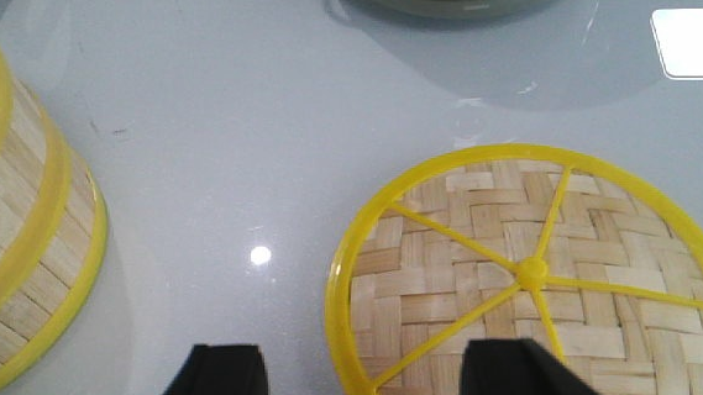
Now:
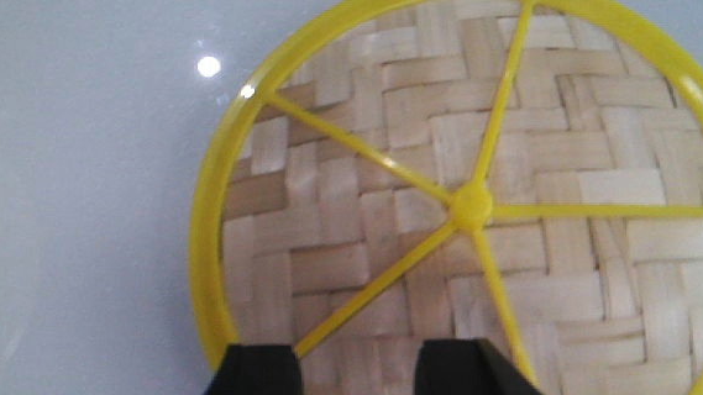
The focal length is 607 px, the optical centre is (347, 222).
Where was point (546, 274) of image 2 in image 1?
[584, 325]
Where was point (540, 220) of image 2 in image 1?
[579, 290]
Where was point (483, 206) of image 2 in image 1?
[541, 270]
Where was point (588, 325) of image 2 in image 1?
[614, 362]
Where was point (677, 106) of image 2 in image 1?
[673, 237]
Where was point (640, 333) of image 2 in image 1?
[652, 375]
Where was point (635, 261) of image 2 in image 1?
[647, 325]
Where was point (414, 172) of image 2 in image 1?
[491, 252]
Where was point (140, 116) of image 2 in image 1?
[293, 214]
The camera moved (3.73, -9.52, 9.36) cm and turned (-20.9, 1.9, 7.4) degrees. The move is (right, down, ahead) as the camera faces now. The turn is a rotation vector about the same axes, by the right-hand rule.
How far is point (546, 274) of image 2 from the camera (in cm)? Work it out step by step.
In image 1: (584, 325)
Lens distortion: small
Without the rotation = (584, 325) rotated by (20.9, -1.9, -7.4) degrees = (561, 71)
Disparity in y = 71 - 274 = -203 px
Pixels from centre = 71 - 222 = -151 px
Depth = (focal length × move down - pixels from centre × move ahead) / disparity = (607 × (-9.52) - (-151) × 9.36) / (-203) = (-5778.64 - (-1413.36)) / (-203) = -4365.28 / (-203) = 21.5 cm
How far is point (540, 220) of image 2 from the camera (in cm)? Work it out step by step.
In image 1: (579, 290)
Lens distortion: small
Without the rotation = (579, 290) rotated by (20.9, -1.9, -7.4) degrees = (556, 36)
Disparity in y = 36 - 220 = -184 px
Pixels from centre = 36 - 222 = -186 px
Depth = (focal length × move down - pixels from centre × move ahead) / disparity = (607 × (-9.52) - (-186) × 9.36) / (-184) = (-5778.64 - (-1740.96)) / (-184) = -4037.68 / (-184) = 21.9 cm
